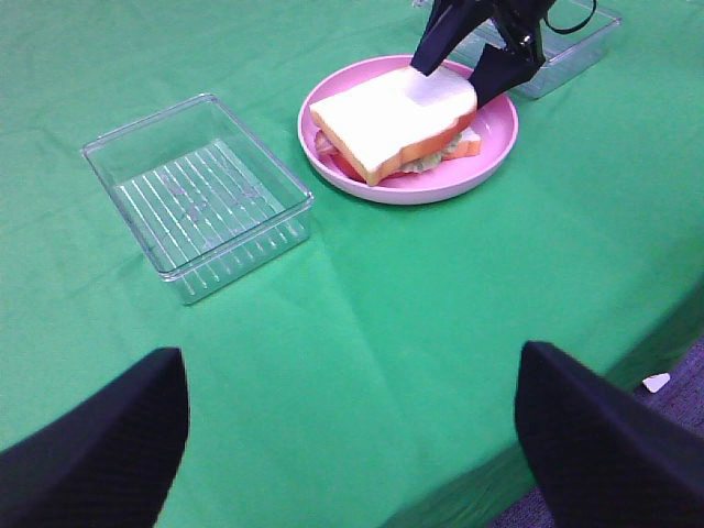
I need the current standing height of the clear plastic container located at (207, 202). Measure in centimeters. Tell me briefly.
It's 4.9 centimetres tall.
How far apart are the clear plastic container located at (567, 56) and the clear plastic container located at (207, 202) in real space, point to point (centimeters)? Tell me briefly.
Approximately 39.5 centimetres.
